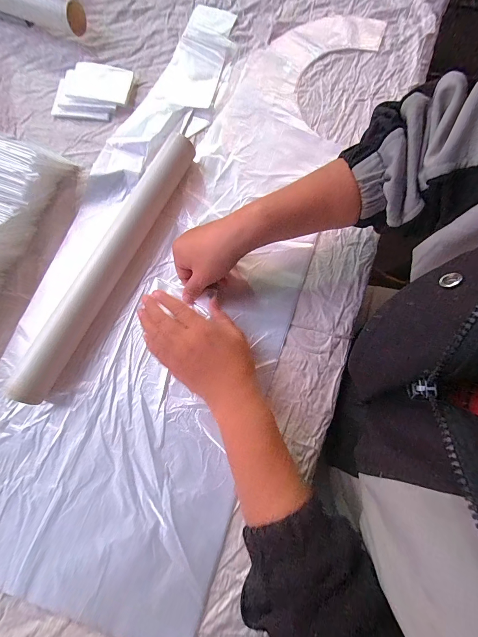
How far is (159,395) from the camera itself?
32.6 centimetres

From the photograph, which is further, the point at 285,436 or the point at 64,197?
the point at 64,197

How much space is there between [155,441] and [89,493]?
83mm

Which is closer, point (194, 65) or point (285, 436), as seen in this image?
point (285, 436)

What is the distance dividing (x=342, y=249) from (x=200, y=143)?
24.8 cm

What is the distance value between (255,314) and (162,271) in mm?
130

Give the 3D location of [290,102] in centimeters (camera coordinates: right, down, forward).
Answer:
(7.6, -31.6, 41.3)

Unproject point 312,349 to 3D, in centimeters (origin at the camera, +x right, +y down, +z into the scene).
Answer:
(8.8, 3.8, 34.0)

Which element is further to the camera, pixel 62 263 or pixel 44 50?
pixel 44 50

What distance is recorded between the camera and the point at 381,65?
426 mm

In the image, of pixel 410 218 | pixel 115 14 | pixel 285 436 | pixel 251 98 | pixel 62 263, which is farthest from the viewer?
pixel 115 14

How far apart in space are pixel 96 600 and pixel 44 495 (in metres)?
0.113

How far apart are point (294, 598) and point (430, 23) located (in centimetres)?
74.9

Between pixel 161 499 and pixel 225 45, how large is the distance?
24.35 inches

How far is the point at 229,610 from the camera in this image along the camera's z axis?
0.282 m

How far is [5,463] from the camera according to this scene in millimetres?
307

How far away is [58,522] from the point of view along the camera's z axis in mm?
291

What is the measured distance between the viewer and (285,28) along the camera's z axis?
1.445 feet

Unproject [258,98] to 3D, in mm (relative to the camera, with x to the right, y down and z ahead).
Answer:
(28, -322, 413)

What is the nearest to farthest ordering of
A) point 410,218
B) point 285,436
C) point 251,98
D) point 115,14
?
point 410,218 → point 285,436 → point 251,98 → point 115,14

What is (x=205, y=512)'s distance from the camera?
0.974 ft

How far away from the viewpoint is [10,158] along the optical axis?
335 mm

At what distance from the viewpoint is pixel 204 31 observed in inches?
16.77
